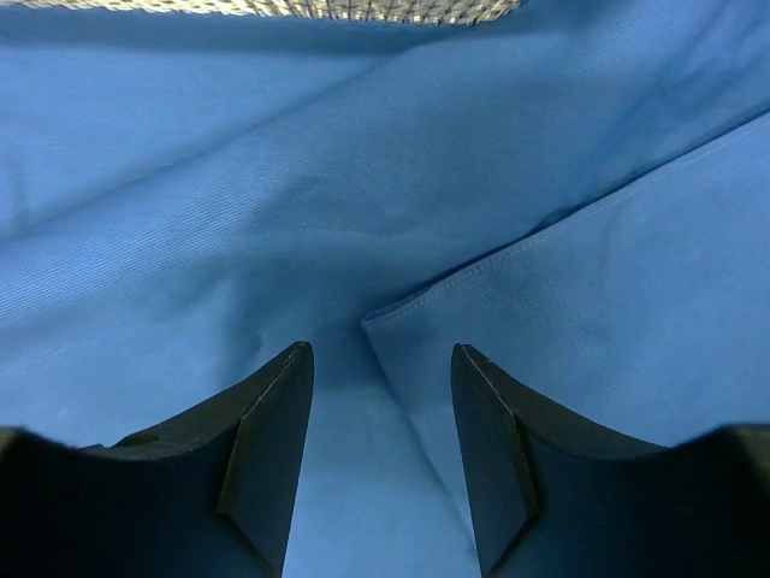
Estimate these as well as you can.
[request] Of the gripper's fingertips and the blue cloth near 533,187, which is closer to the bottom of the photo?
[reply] the gripper's fingertips
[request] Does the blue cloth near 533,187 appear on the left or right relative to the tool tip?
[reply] right
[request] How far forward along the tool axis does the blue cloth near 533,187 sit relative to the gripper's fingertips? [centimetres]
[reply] 4.4
